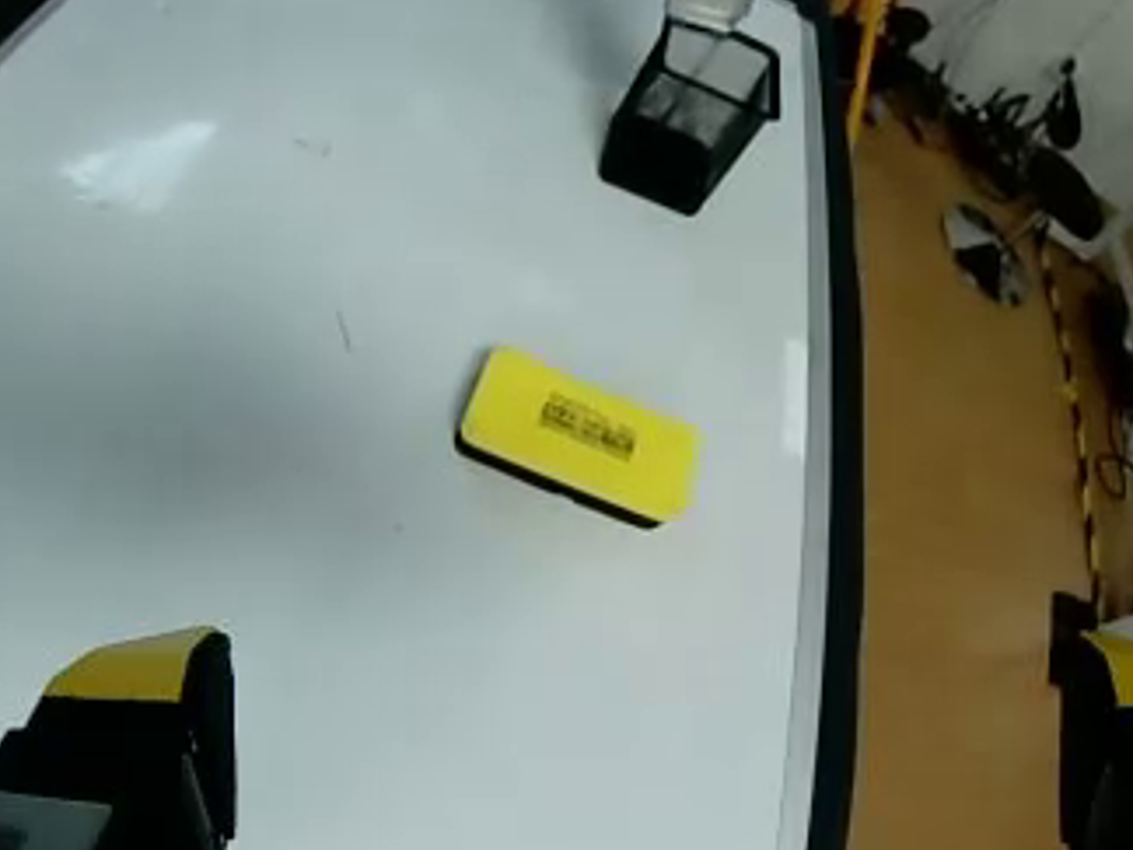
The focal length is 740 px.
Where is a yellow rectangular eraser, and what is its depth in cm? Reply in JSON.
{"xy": [540, 425], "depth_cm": 32.9}
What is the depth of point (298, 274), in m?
0.341
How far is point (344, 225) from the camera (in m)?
0.366
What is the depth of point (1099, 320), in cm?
230.4
